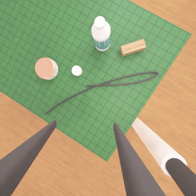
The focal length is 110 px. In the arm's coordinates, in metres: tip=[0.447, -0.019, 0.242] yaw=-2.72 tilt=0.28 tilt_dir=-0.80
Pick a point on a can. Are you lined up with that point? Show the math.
Can: pixel (46, 68)
Where the gripper would land: (100, 103)
Gap right in the image ≈ -0.216 m
Gap up in the image ≈ 0.131 m
Image right, in the arm's axes = (cos(yaw), sin(yaw)) = (cos(-2.72), sin(-2.72)) = (-0.912, -0.409)
Image up, in the arm's axes = (-sin(yaw), cos(yaw)) = (0.409, -0.912)
Move = gap right × image right + gap up × image up = -0.216 × (-0.912, -0.409) + 0.131 × (0.409, -0.912) = (0.251, -0.031) m
Goal = tip + move = (0.447, -0.019) + (0.251, -0.031) = (0.698, -0.050) m
Length of the move = √(0.251² + (-0.031)²) = 0.253 m
Lined up (within 0.02 m)? 0.253 ≥ 0.02, so no
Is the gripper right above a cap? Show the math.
Cap: pixel (77, 70)
Where the gripper would land: (100, 103)
Gap right in the image ≈ -0.098 m
Gap up in the image ≈ 0.128 m
Image right, in the arm's axes = (cos(yaw), sin(yaw)) = (cos(-2.72), sin(-2.72)) = (-0.912, -0.409)
Image up, in the arm's axes = (-sin(yaw), cos(yaw)) = (0.409, -0.912)
Move = gap right × image right + gap up × image up = -0.098 × (-0.912, -0.409) + 0.128 × (0.409, -0.912) = (0.142, -0.077) m
Goal = tip + move = (0.447, -0.019) + (0.142, -0.077) = (0.589, -0.096) m
Length of the move = √(0.142² + (-0.077)²) = 0.162 m
Lined up (within 0.02 m)? 0.162 ≥ 0.02, so no
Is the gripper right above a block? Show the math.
Block: pixel (133, 47)
Where the gripper would land: (100, 103)
Gap right in the image ≈ 0.112 m
Gap up in the image ≈ 0.213 m
Image right, in the arm's axes = (cos(yaw), sin(yaw)) = (cos(-2.72), sin(-2.72)) = (-0.912, -0.409)
Image up, in the arm's axes = (-sin(yaw), cos(yaw)) = (0.409, -0.912)
Move = gap right × image right + gap up × image up = 0.112 × (-0.912, -0.409) + 0.213 × (0.409, -0.912) = (-0.015, -0.240) m
Goal = tip + move = (0.447, -0.019) + (-0.015, -0.240) = (0.432, -0.259) m
Length of the move = √((-0.015)² + (-0.240)²) = 0.240 m
Lined up (within 0.02 m)? 0.240 ≥ 0.02, so no
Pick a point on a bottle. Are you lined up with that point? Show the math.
Bottle: pixel (101, 34)
Where the gripper would land: (100, 103)
Gap right in the image ≈ 0.002 m
Gap up in the image ≈ 0.222 m
Image right, in the arm's axes = (cos(yaw), sin(yaw)) = (cos(-2.72), sin(-2.72)) = (-0.912, -0.409)
Image up, in the arm's axes = (-sin(yaw), cos(yaw)) = (0.409, -0.912)
Move = gap right × image right + gap up × image up = 0.002 × (-0.912, -0.409) + 0.222 × (0.409, -0.912) = (0.089, -0.203) m
Goal = tip + move = (0.447, -0.019) + (0.089, -0.203) = (0.536, -0.222) m
Length of the move = √(0.089² + (-0.203)²) = 0.222 m
Lined up (within 0.02 m)? 0.222 ≥ 0.02, so no
